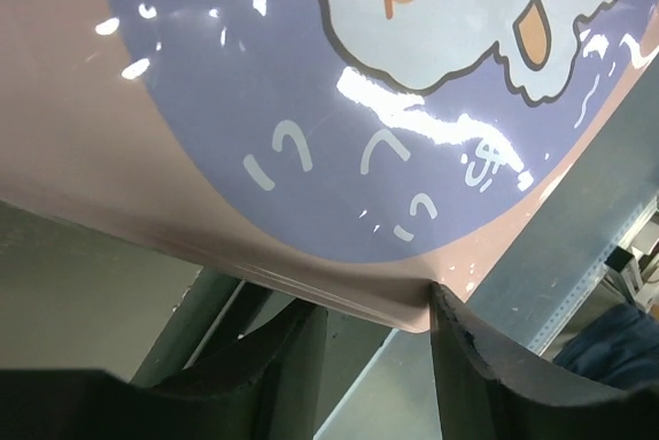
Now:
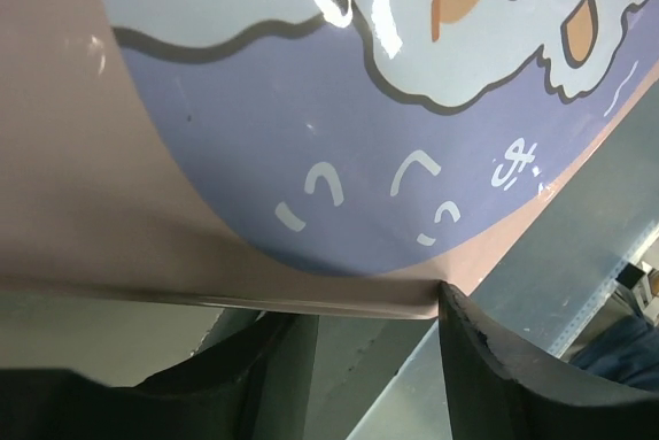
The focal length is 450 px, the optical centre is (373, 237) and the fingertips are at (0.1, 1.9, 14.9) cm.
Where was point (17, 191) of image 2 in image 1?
out of view
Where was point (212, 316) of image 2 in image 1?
[193, 272]
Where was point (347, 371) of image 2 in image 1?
[331, 338]
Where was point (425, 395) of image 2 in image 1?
[413, 370]
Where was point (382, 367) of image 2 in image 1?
[367, 336]
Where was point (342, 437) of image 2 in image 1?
[330, 407]
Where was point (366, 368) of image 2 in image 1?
[351, 336]
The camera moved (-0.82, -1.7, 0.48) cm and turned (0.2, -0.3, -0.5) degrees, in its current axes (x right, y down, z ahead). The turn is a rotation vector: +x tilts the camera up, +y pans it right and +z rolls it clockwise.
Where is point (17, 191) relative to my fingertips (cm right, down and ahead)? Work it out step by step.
In image 1: out of view, so can't triangulate
Estimated depth ≈ 6.5 cm
Right of the camera = (x - centre x) · depth / focal length = (17 - 373) · 6.5 / 450 = -5.1 cm
Down from the camera = (y - centre y) · depth / focal length = (191 - 237) · 6.5 / 450 = -0.7 cm
Offset = (right, down, depth) - fingertips = (-5.1, -0.7, 6.5) - (0.1, 1.9, 14.9) = (-5.2, -2.6, -8.4) cm
Between the fingers? no
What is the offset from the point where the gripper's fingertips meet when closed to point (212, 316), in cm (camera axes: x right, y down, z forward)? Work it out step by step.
In image 1: (193, 272)
Lens distortion: small
With the camera's turn undone = (193, 272) rotated by (-0.2, 0.3, 0.5) degrees = (195, 272)
Disparity in y = 272 - 316 = -44 px
Pixels from centre = 272 - 237 = 35 px
Depth = (focal length · move down - pixels from centre · move ahead) / disparity = (450 · (-1.7) - 35 · 0.48) / (-44) = (-765 - 16.8) / (-44) = -781.8 / (-44) = 17.8 cm
Right of the camera = (x - centre x) · depth / focal length = (212 - 373) · 17.8 / 450 = -6.4 cm
Down from the camera = (y - centre y) · depth / focal length = (316 - 237) · 17.8 / 450 = 3.1 cm
Offset = (right, down, depth) - fingertips = (-6.4, 3.1, 17.8) - (0.1, 1.9, 14.9) = (-6.5, 1.2, 2.9) cm
Between the fingers? no
